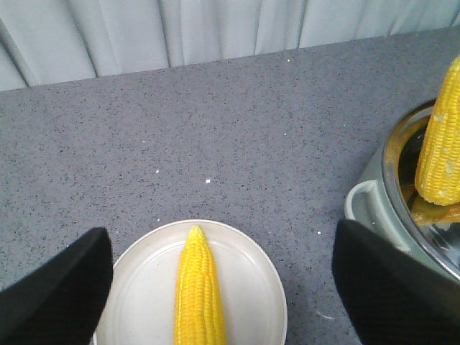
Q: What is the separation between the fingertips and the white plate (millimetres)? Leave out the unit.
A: 306
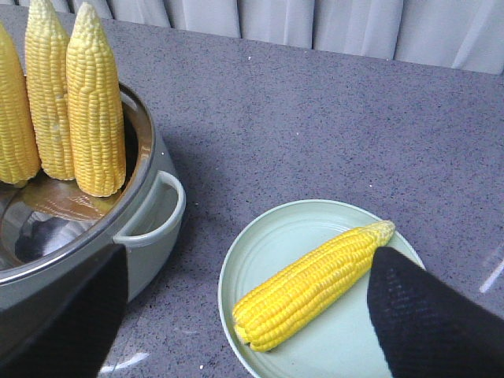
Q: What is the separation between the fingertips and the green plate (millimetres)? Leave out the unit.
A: 272
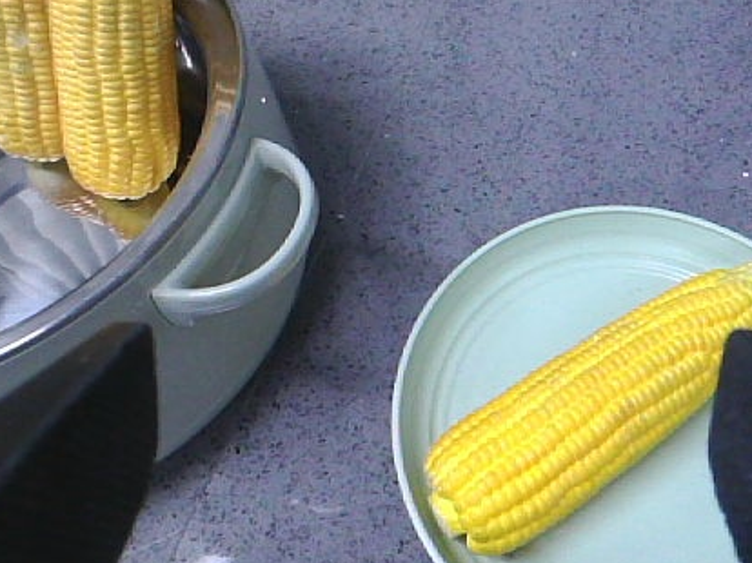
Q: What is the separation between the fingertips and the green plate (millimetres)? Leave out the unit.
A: 269
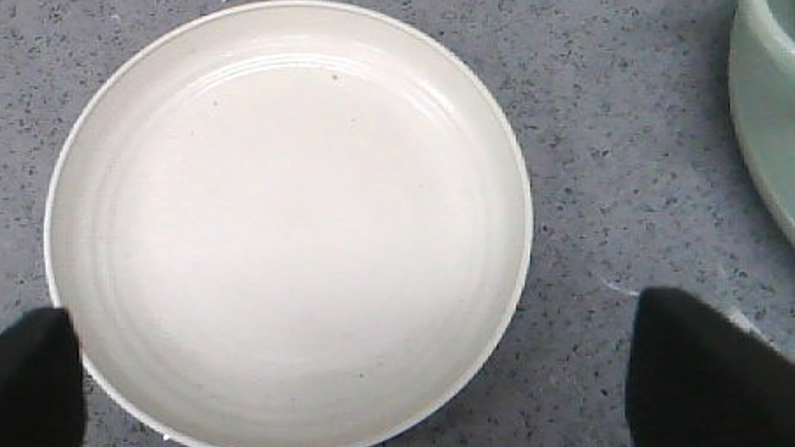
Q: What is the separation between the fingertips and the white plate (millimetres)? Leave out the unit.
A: 249
